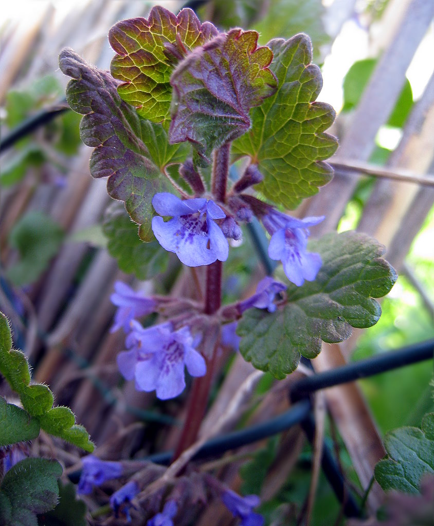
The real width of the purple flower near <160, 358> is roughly 0.5 in.
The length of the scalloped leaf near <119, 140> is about 1.1 in.
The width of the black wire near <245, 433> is 0.1 in.
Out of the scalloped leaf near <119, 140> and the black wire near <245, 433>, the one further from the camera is the black wire.
